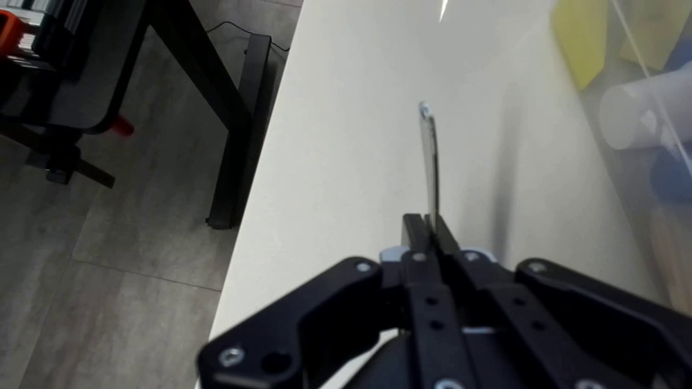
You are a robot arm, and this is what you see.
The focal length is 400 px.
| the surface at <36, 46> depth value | 339 mm |
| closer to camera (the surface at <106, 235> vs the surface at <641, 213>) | the surface at <641, 213> |
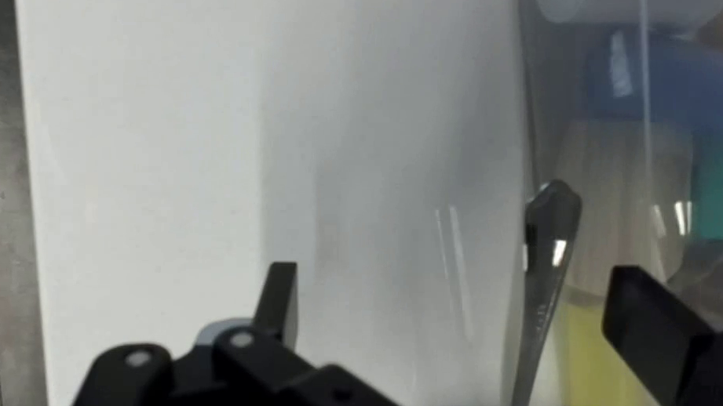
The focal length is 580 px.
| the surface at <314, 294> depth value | 202 mm |
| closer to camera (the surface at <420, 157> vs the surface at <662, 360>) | the surface at <662, 360> |
